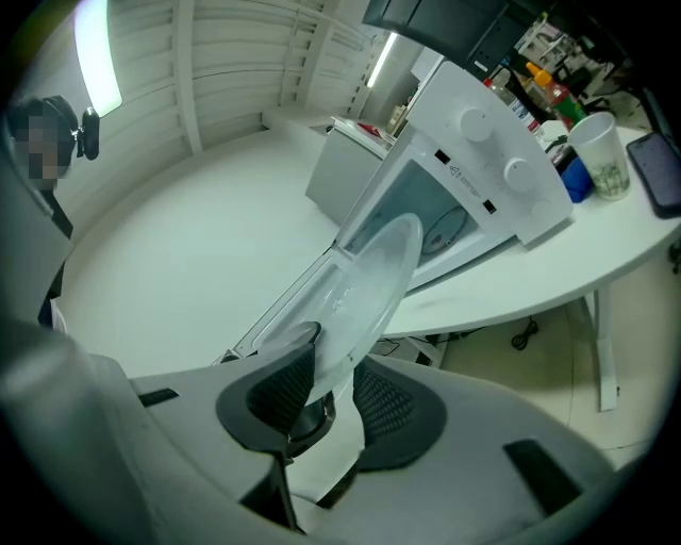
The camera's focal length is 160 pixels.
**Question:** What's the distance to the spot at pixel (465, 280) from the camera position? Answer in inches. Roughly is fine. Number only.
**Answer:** 11

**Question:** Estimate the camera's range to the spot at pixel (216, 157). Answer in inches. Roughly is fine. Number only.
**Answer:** 43

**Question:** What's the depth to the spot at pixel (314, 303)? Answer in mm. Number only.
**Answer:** 368

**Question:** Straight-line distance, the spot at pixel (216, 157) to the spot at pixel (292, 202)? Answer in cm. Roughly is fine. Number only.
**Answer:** 95

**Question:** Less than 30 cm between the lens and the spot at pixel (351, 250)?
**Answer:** No.

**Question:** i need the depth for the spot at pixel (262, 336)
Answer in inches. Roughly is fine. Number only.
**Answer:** 12

